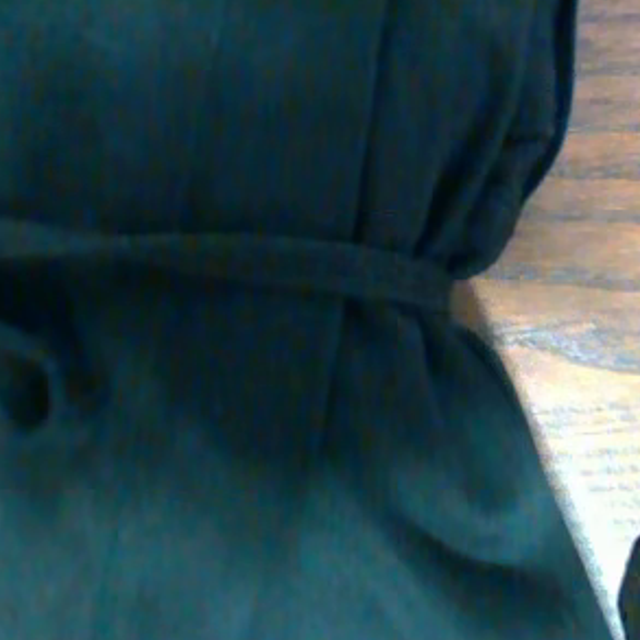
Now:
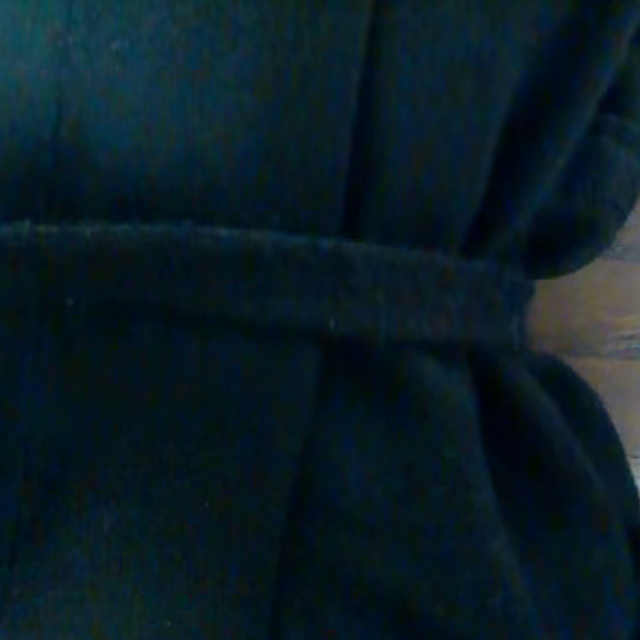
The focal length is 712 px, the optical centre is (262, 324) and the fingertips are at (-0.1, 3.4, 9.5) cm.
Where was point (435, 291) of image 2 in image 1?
[399, 274]
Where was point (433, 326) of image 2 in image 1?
[398, 293]
